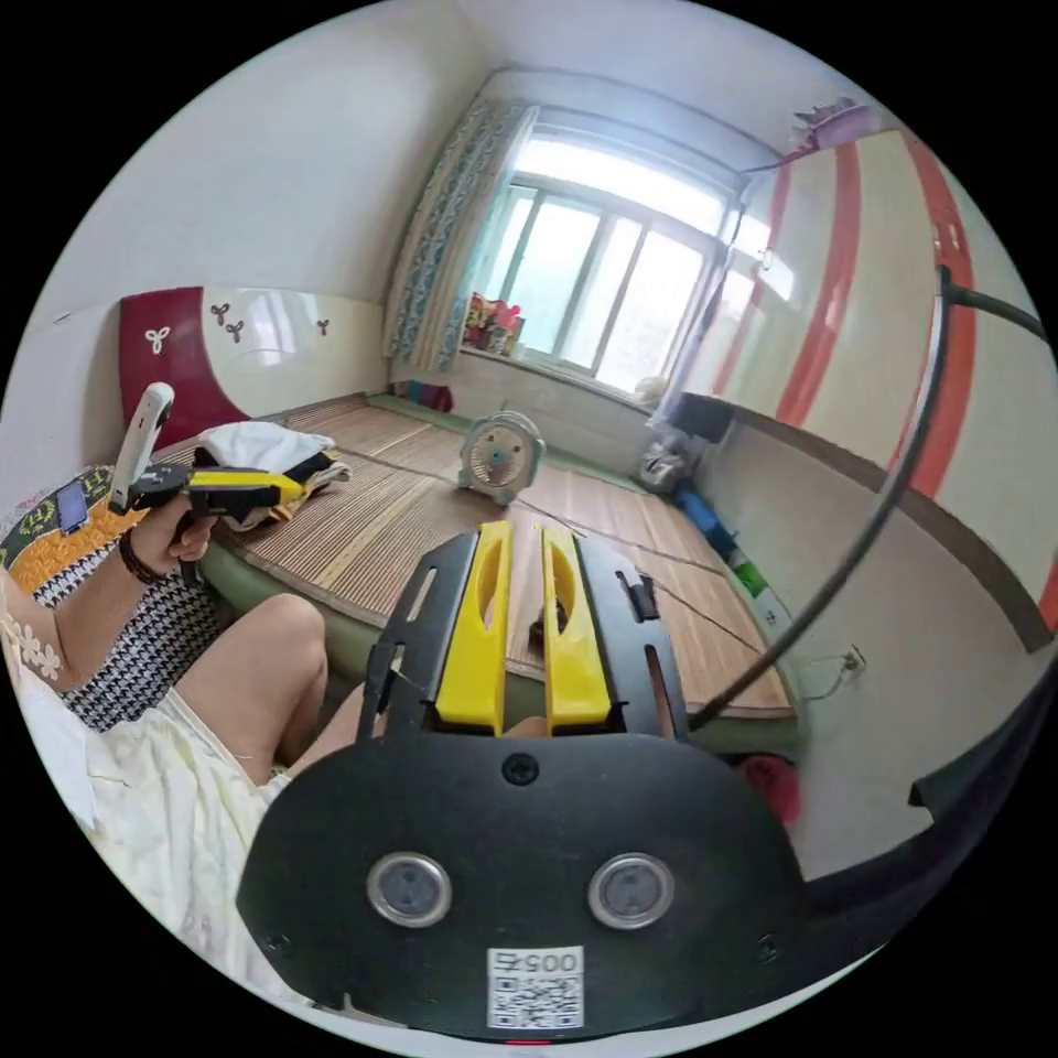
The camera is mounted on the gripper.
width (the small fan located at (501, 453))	31.3 cm
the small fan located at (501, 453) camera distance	121.0 cm
